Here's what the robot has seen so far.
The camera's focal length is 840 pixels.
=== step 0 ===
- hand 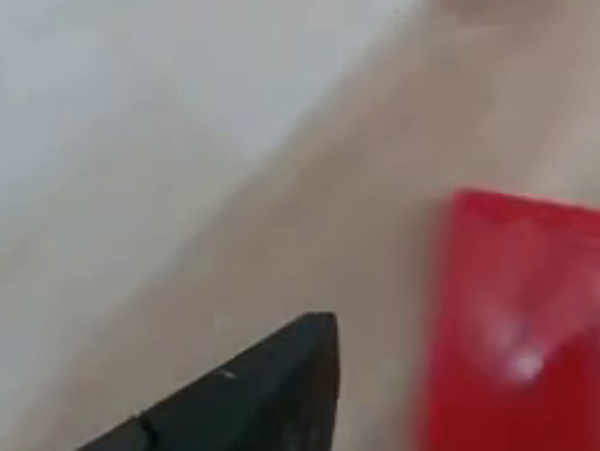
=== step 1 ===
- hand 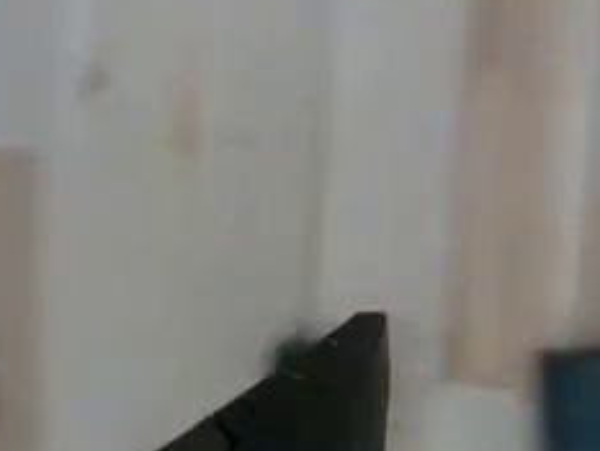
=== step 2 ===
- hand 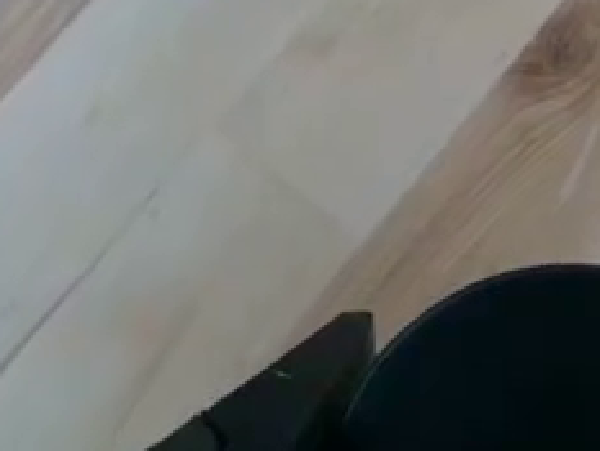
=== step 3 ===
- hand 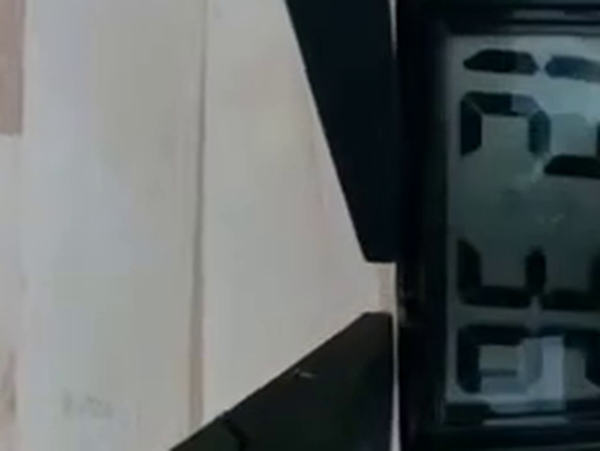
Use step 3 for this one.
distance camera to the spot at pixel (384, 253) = 98 mm
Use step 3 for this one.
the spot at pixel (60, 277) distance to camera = 220 mm
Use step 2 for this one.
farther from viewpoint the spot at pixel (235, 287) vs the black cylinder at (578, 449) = the spot at pixel (235, 287)
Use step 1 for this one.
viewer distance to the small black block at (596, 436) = 265 mm
